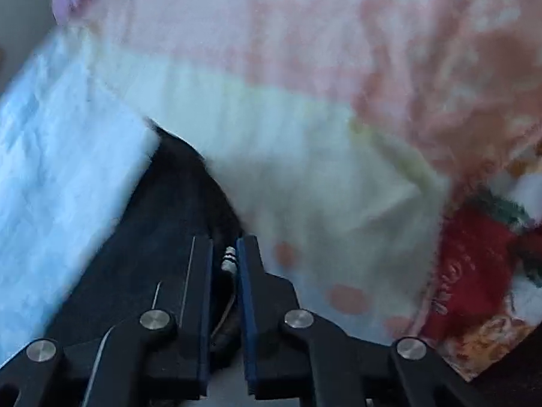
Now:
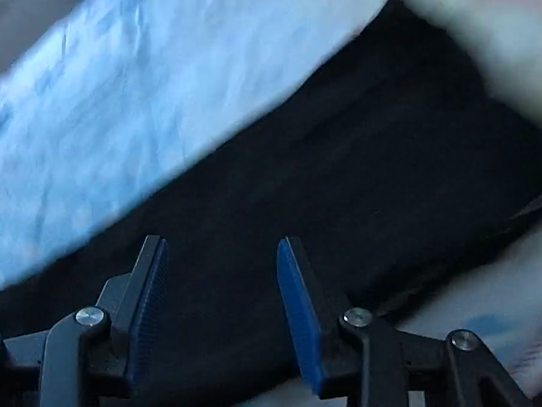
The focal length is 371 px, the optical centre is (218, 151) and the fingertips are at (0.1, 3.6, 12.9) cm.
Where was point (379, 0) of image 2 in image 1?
[187, 94]
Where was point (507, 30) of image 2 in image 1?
[266, 124]
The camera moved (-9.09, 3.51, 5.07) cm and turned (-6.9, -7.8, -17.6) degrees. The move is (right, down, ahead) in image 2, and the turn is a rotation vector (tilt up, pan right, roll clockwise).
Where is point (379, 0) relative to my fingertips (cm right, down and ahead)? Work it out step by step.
Match in image 1: (187, 94)
Lens distortion: too large to triangulate
Depth by eye ≈ 24.7 cm
Right of the camera ≈ 12.3 cm
Down from the camera ≈ -11.5 cm
From the fingertips = (right, down, depth) − fingertips = (12.3, -11.5, 24.7) − (0.1, 3.6, 12.9) = (12.2, -15.1, 11.8) cm
If I closed now, would that point be between the fingertips? no
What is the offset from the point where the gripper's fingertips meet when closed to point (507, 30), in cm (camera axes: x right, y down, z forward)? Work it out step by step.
Match in image 1: (266, 124)
Lens distortion: too large to triangulate
Depth by eye ≈ 14.1 cm
Right of the camera ≈ 15.0 cm
Down from the camera ≈ -6.2 cm
From the fingertips = (right, down, depth) − fingertips = (15.0, -6.2, 14.1) − (0.1, 3.6, 12.9) = (14.9, -9.8, 1.2) cm
If I closed now, would that point be between the fingertips? no
